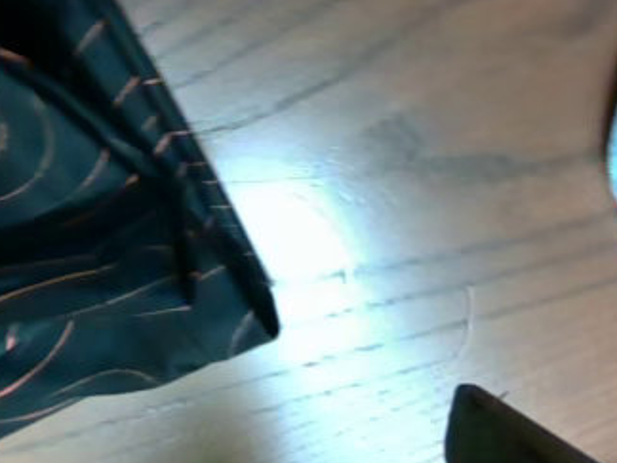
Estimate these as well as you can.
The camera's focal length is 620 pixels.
### Can you tell how far the spot at <210, 115> is from the camera, in meters? Leave out the unit.
0.154

### Is the distance from the camera to the spot at <219, 418> smaller than the distance from the camera to the spot at <214, 181>? Yes or no?
No

### Not the pixel distance, the real one: how far is the spot at <214, 181> from the spot at <120, 122>, in meters? Leave out the unit.
0.030

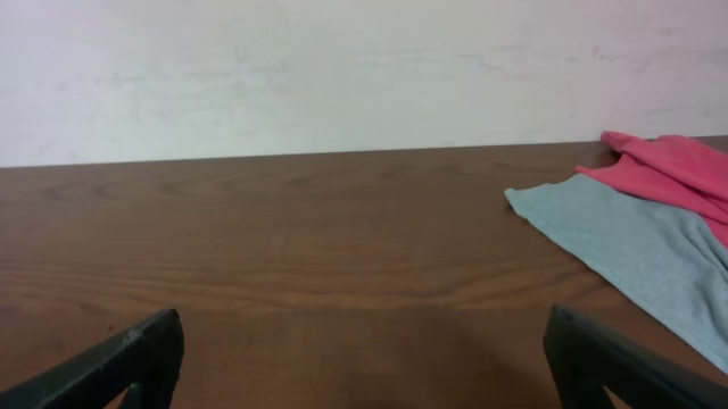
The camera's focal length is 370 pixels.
### Can you tell how far the spot at <618, 376> is from the camera, in meters? Leave out the unit.
0.066

### Is the distance from the camera to the spot at <116, 120> smaller than the distance from the camera to the spot at <540, 347>? Yes or no?
No

### Not the pixel distance, the real one: how far is the spot at <207, 233> from the spot at <480, 130>, in meters? Leave out the unit.
0.432

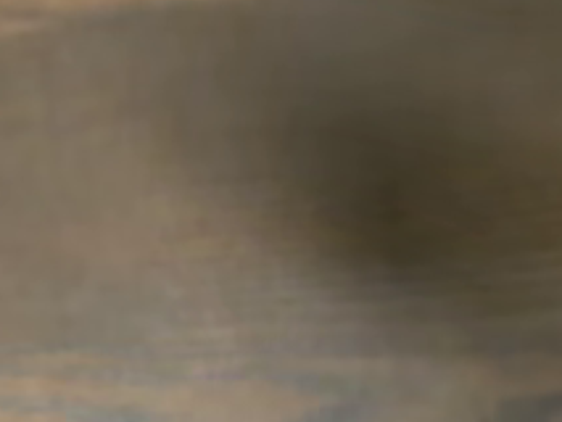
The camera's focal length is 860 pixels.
### Can you tell how far the spot at <112, 170> is from the camera, in meters? Leave out the unit.
0.364

### Not the pixel distance, the real one: how far is the spot at <56, 96> from the spot at <360, 75>, in meters? Leave out the unit.
0.135

